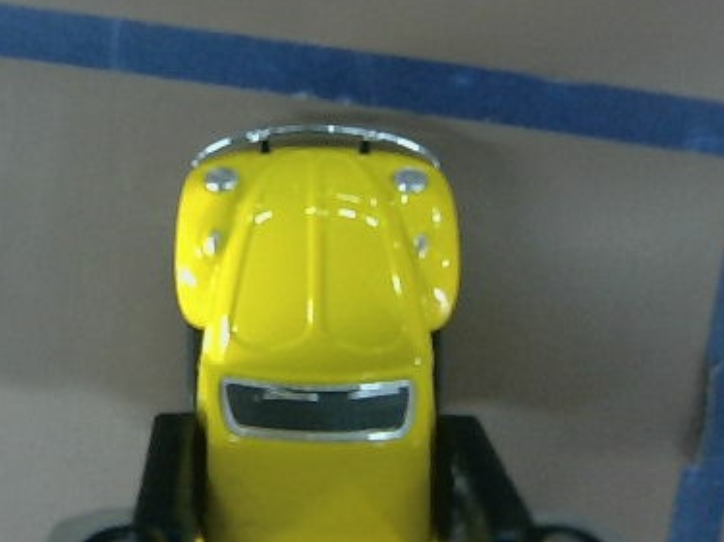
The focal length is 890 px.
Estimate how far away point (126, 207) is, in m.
0.174
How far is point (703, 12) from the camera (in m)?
0.163
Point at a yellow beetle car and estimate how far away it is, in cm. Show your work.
Pixel: (319, 230)
Endpoints: (197, 366), (431, 366)
Apparent size = 431 - 197 = 234 px
True size: about 3.7 cm
Distance from the camera = focal length * true size / apparent size = 890 * 3.7 / 234 = 14.1 cm
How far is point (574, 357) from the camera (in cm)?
17.2
